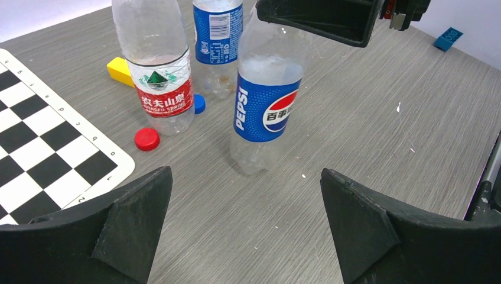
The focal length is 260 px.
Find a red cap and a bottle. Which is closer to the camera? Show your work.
Red cap: pixel (146, 138), depth ≈ 33.6 cm
Bottle: pixel (148, 20), depth ≈ 21.7 cm
Depths: 21.7 < 33.6
Closer to the camera: bottle
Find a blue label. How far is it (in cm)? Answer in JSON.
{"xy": [263, 102], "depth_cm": 22.8}
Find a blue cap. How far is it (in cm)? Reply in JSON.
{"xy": [201, 97], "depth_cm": 38.7}
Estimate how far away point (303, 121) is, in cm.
39.9
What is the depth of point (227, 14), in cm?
29.5
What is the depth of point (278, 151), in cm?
36.2
